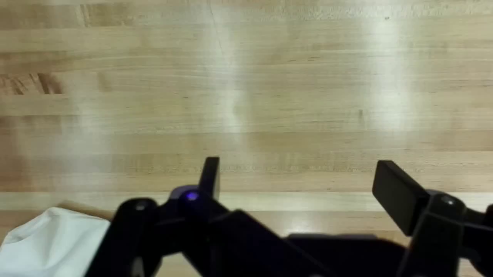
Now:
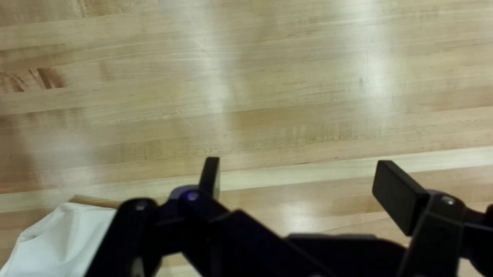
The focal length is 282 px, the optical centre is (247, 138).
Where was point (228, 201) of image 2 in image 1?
hidden
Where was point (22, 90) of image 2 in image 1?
[21, 93]
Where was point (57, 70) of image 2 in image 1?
[57, 76]
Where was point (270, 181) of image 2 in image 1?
[259, 206]
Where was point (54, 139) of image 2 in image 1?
[48, 143]
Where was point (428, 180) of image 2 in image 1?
hidden
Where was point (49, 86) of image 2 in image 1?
[47, 91]
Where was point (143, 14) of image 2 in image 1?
[145, 28]
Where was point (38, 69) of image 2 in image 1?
[38, 74]
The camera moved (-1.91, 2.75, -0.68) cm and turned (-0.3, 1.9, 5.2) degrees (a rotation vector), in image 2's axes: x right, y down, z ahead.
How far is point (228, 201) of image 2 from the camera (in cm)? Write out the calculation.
In image 1: hidden, so can't triangulate
Estimated depth ~ 38.5 cm
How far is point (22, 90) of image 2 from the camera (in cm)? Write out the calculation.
In image 1: (21, 93)
Lens distortion: small
Without the rotation = (21, 93) rotated by (0.3, -1.9, -5.2) degrees = (2, 112)
Parallax in y = 112 - 90 = 22 px
Pixels from centre = 112 - 138 = -26 px
Depth = (focal length * move down - pixels from centre * move ahead) / parallax = (282 * 2.75 - (-26) * (-0.68)) / 22 = (775.5 - 17.68) / 22 = 757.82 / 22 = 34.4 cm
